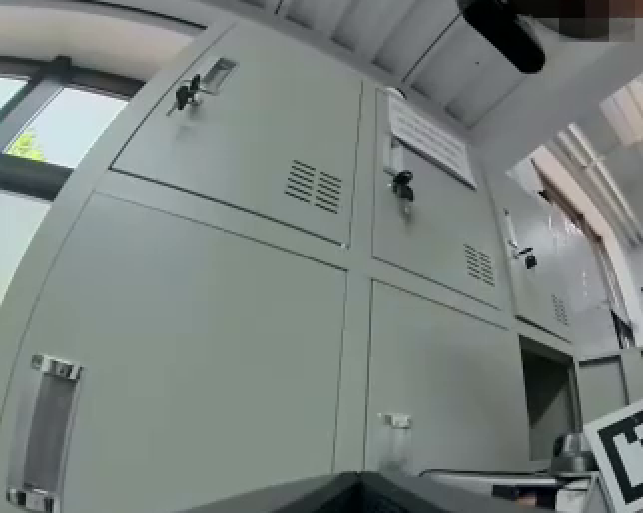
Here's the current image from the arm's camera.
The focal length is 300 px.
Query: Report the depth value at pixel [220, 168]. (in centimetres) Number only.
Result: 32.4
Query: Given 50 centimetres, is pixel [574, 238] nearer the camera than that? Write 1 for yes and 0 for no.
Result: 0
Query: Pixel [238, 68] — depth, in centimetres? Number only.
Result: 43.2
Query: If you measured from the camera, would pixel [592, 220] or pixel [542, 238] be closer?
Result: pixel [542, 238]
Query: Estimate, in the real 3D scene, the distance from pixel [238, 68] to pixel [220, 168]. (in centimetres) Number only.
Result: 21.4
